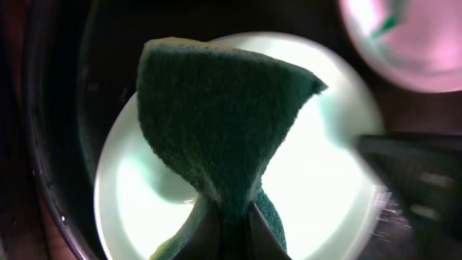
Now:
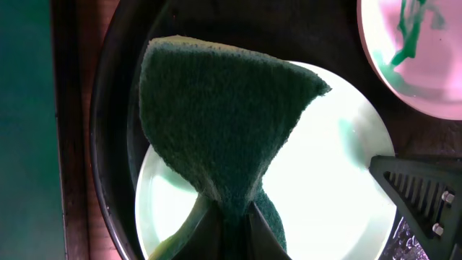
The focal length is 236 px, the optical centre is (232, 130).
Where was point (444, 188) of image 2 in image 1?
[430, 169]
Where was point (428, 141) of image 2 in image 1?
[411, 115]
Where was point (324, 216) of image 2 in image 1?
[307, 200]
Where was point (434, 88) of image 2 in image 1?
[417, 59]
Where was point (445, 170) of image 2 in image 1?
[434, 152]
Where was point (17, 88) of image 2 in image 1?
out of view
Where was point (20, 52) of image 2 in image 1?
out of view
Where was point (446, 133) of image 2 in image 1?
[428, 106]
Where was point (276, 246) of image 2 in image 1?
on the gripper
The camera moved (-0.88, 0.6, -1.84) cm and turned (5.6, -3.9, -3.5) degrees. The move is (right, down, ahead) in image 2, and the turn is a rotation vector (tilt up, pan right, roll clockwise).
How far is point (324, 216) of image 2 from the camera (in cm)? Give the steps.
In image 1: (307, 200)
Lens distortion: small
With the camera's turn undone = (307, 200) rotated by (-5.6, 3.9, 3.5) degrees = (323, 233)
Shift in y = 233 - 216 = 17 px
Pixels from centre = 233 - 130 = 103 px
Depth = (focal length · move down - pixels from centre · move ahead) / shift = (236 · 0.6 - 103 · (-1.84)) / 17 = (141.6 - (-189.52)) / 17 = 331.12 / 17 = 19.5 cm
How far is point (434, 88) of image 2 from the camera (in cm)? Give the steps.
In image 1: (417, 59)
Lens distortion: small
With the camera's turn undone = (417, 59) rotated by (-5.6, 3.9, 3.5) degrees = (443, 92)
Shift in x = 443 - 434 = 9 px, too small to triangulate
Estimated depth ≈ 19.0 cm
